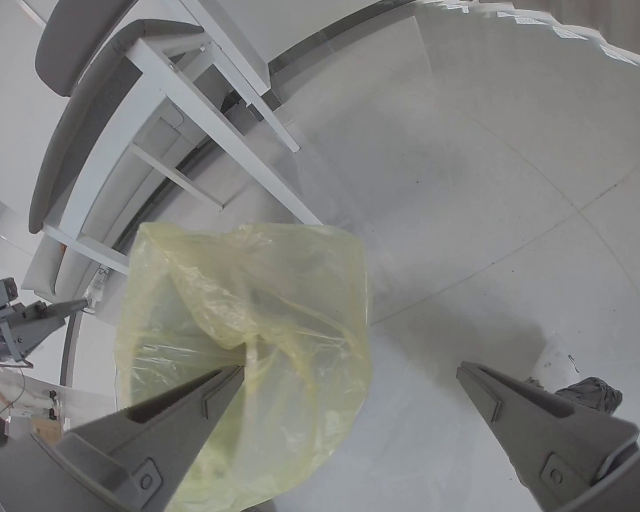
- Is the spot at pixel (141,174) nearer than 200 centimeters to the camera or not?
[A] No
[B] Yes
- [B] Yes
- Who's farther from the camera here, the spot at pixel (511,92) or the spot at pixel (466,288)?
[A] the spot at pixel (511,92)
[B] the spot at pixel (466,288)
- [A] the spot at pixel (511,92)
- what is distance between the spot at pixel (432,178) and the spot at pixel (141,174)
[A] 63.3 centimeters
[B] 129.2 centimeters
- [B] 129.2 centimeters
